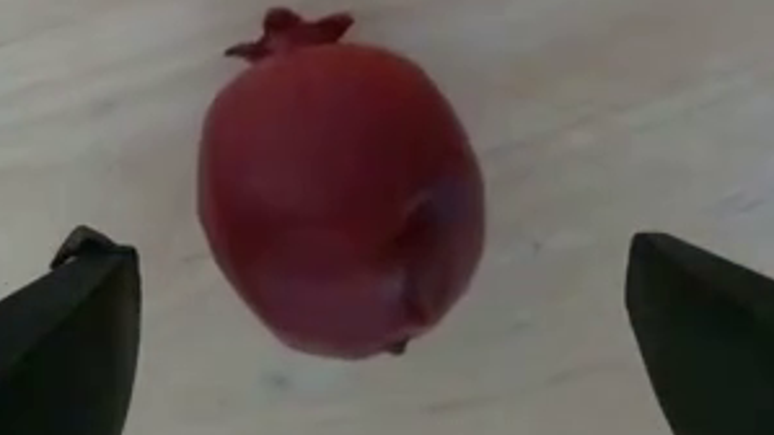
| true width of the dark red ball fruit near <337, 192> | 0.049 metres. |
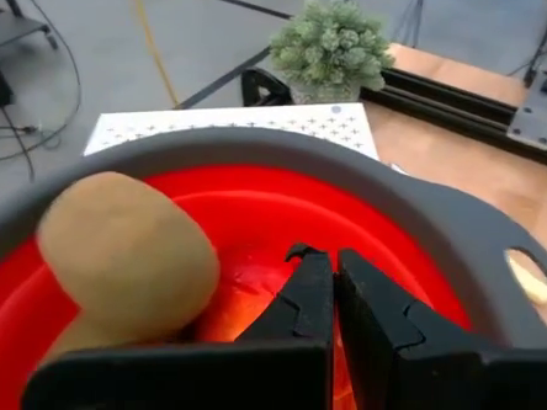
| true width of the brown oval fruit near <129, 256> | 0.043 metres. |
